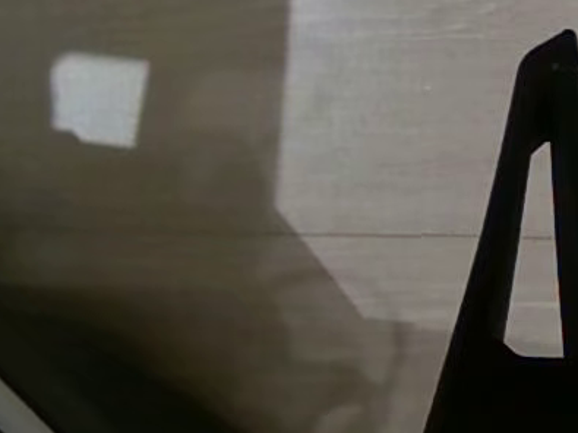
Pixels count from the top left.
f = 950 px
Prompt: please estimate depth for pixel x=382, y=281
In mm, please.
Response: 544 millimetres from the camera.

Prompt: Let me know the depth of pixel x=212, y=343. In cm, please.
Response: The depth is 57.8 centimetres.

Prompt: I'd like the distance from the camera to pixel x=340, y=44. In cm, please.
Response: Pixel x=340, y=44 sits about 51.1 centimetres away.

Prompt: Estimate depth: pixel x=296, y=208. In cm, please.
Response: I'd estimate 54.3 centimetres.

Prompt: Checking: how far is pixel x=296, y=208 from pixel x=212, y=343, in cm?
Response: Around 9.5 centimetres.

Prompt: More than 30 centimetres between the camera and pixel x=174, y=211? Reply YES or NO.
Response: YES

